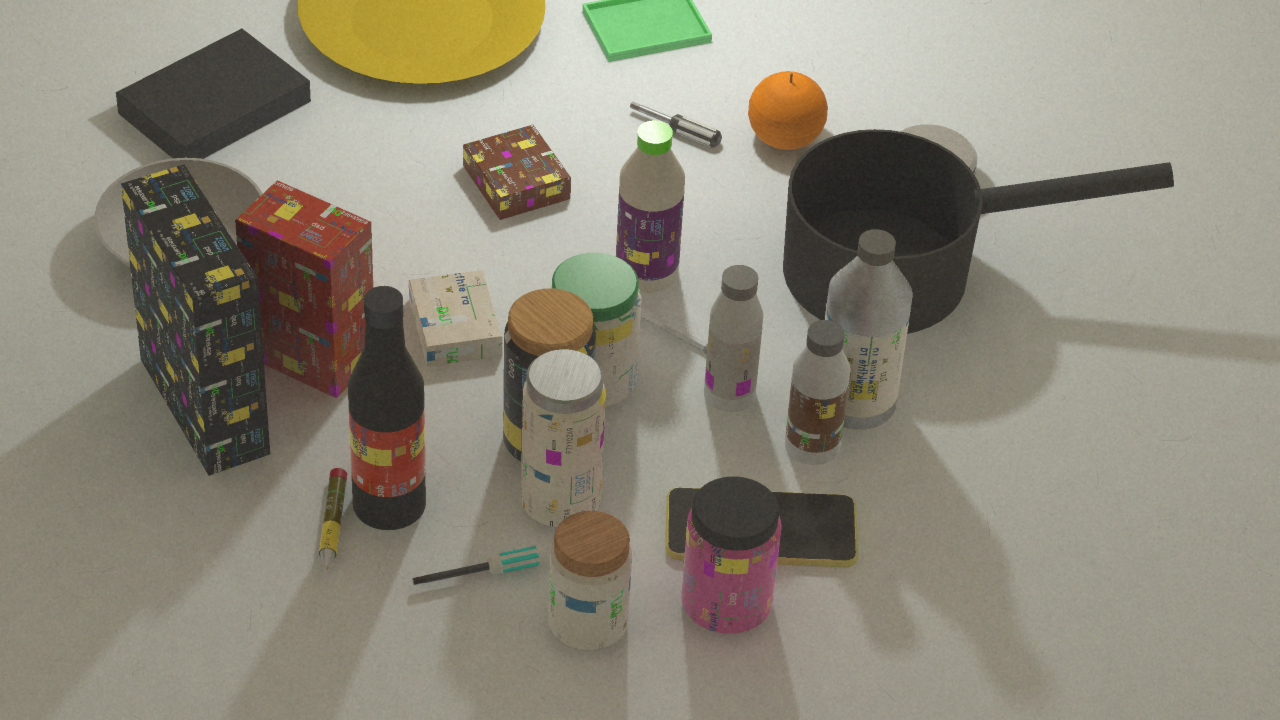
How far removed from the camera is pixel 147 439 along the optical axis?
2.40 metres

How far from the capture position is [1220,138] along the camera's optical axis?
8.981 ft

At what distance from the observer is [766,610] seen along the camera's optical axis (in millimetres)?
2277

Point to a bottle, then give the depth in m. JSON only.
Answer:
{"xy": [386, 420], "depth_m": 2.252}

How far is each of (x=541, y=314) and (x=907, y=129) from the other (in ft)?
1.69

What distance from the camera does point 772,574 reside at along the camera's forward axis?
225.2 cm

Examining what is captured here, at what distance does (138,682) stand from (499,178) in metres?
0.62

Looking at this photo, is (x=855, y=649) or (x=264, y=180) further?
(x=264, y=180)

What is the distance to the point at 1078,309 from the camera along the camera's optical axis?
2.56 meters

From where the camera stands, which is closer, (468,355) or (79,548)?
(79,548)

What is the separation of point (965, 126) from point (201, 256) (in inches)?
32.08

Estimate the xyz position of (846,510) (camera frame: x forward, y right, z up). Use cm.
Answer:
(236.8, 17.0, -12.4)

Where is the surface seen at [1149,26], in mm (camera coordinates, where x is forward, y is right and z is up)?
(2855, 504, 330)

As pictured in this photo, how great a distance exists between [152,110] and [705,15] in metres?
0.56

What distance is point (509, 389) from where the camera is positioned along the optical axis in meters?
2.35

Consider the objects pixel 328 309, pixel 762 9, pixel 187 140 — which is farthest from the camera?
pixel 762 9

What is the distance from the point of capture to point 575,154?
268.2 centimetres

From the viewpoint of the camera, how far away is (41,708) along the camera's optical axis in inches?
86.62
